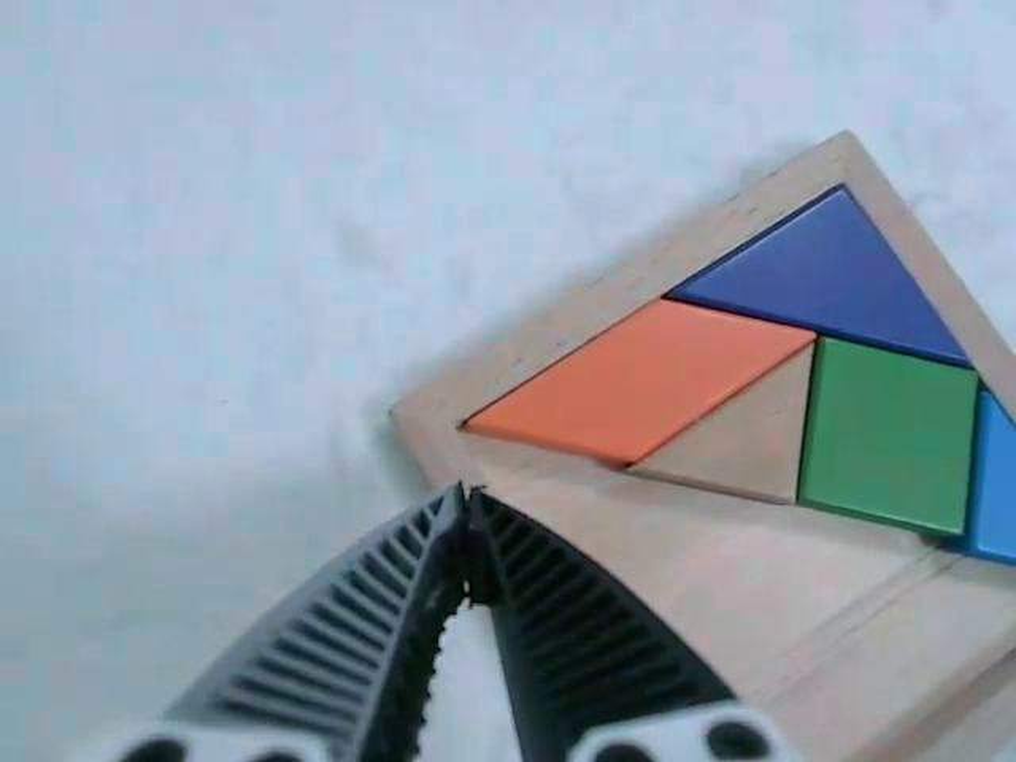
If you measured straight from the blue triangle @ (826,278) to the orange parallelogram @ (643,383) with a ruler, what would you get? Tell me briefly. About 0.046 metres apart.
The green square width? Tell me briefly. About 0.035 metres, judging by the image.
